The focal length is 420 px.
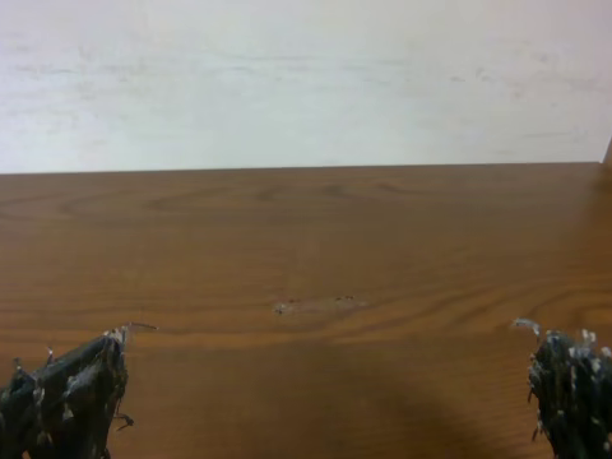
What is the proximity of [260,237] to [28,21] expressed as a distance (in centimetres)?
39.2

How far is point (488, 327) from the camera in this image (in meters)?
0.345

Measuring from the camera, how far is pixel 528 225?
49.4 centimetres

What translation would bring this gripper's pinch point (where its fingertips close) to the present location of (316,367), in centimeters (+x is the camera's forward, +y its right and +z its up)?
(21.4, 0.6, -6.9)

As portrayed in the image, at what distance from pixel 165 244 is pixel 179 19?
288 mm

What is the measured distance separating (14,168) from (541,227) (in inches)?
28.17

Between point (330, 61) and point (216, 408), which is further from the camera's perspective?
point (330, 61)

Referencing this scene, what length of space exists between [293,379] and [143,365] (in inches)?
4.45

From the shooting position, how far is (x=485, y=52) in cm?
57.3

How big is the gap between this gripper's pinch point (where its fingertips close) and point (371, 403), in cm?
21.0

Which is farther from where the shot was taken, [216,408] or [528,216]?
[528,216]

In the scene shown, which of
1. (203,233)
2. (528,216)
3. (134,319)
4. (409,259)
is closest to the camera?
(134,319)

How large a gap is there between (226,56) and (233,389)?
42.8 cm

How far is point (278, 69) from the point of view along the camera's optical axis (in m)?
0.560

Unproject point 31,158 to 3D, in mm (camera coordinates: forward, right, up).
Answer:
(594, -389, 100)

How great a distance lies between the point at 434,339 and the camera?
13.13 inches

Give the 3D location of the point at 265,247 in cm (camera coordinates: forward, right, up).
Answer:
(44.6, -4.2, -2.0)

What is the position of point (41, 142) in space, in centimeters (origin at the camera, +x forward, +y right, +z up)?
(58.3, -36.8, 12.2)

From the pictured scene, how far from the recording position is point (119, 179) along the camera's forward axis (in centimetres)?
59.2

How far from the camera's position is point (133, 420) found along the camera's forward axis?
27.3 centimetres

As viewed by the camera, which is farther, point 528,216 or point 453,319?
point 528,216

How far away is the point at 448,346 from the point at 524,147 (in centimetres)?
46.2

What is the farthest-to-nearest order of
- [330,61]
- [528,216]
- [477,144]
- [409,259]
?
1. [477,144]
2. [330,61]
3. [528,216]
4. [409,259]

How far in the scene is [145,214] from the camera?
19.87 inches

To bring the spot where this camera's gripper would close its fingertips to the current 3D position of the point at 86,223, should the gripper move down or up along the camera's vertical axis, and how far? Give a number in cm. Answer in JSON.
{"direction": "up", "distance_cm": 4.1}

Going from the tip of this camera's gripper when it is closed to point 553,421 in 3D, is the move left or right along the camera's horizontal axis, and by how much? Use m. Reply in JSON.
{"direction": "right", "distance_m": 0.052}

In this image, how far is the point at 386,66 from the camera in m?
0.572
